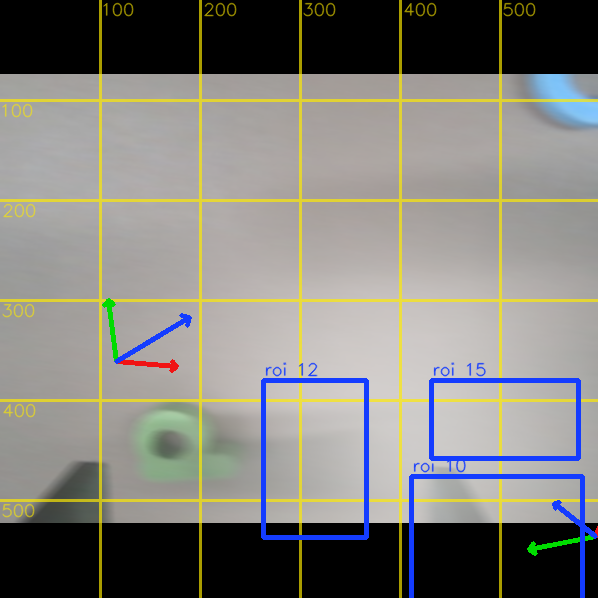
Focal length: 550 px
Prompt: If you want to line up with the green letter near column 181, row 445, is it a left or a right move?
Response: left

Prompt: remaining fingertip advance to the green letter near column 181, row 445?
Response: 2.1 cm

